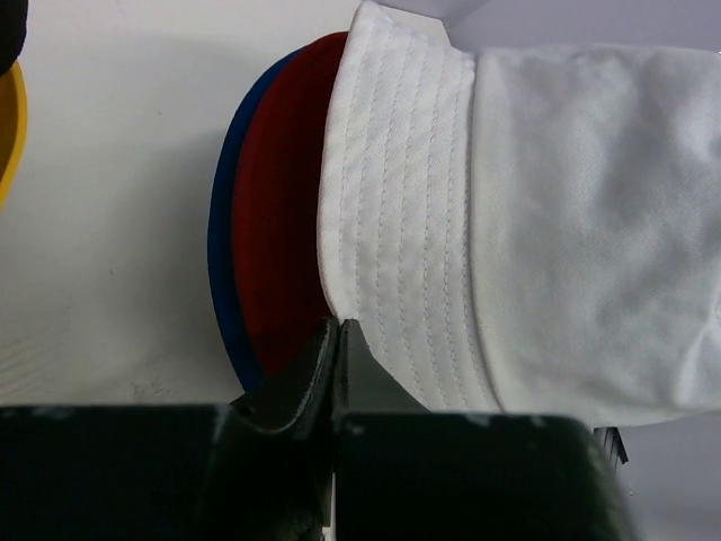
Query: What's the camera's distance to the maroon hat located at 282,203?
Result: approximately 15 centimeters
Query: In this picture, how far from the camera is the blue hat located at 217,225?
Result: approximately 15 centimeters
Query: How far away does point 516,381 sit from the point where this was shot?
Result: approximately 15 centimeters
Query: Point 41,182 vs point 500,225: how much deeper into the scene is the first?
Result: approximately 7 centimeters
